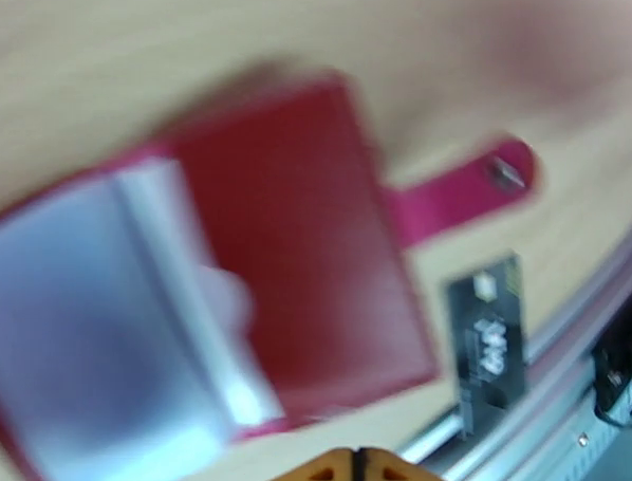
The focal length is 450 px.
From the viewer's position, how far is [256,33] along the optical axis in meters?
0.14

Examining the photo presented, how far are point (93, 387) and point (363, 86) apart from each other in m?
0.14

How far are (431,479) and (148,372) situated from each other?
0.295 feet

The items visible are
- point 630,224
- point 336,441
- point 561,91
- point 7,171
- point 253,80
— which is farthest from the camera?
point 630,224

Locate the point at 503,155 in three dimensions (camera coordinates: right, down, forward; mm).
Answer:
(53, -25, 119)

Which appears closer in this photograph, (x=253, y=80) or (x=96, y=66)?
(x=96, y=66)

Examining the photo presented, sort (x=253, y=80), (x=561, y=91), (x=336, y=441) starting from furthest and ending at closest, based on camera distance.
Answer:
(x=561, y=91)
(x=336, y=441)
(x=253, y=80)

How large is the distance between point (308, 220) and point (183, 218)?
3.7 cm

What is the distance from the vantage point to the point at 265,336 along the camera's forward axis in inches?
5.25

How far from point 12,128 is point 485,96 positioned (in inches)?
7.82

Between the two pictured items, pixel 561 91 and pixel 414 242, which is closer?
pixel 414 242

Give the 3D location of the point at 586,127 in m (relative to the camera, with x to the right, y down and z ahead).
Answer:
(0.171, -0.074, 0.239)

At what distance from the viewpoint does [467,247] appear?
0.19 meters

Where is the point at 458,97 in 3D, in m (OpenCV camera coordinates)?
(0.063, -0.064, 0.186)

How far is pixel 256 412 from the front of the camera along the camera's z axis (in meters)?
0.14

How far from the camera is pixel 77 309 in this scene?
0.12 m

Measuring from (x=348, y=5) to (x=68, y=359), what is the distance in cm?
16.1

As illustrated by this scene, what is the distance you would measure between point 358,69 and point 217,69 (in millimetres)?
56

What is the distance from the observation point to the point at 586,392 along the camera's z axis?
257mm

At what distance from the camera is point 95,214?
0.386 feet

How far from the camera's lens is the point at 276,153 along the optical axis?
0.12 meters

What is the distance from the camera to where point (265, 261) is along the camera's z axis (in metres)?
0.13

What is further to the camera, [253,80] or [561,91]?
[561,91]
